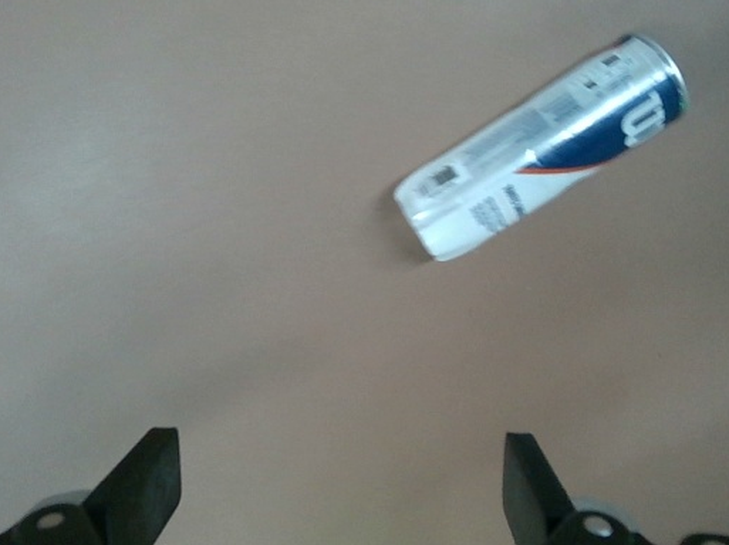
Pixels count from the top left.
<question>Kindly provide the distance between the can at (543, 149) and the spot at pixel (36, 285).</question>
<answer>~44.2 cm</answer>
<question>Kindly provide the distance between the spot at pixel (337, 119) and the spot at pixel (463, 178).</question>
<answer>~12.1 cm</answer>
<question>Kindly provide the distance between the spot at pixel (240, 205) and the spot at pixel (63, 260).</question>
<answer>~16.5 cm</answer>
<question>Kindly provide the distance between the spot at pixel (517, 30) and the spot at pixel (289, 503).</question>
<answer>~49.2 cm</answer>
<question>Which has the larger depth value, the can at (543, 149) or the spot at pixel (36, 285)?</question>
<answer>The spot at pixel (36, 285) is the more distant one.</answer>
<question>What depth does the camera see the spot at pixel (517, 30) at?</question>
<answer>42.6 cm or so.</answer>
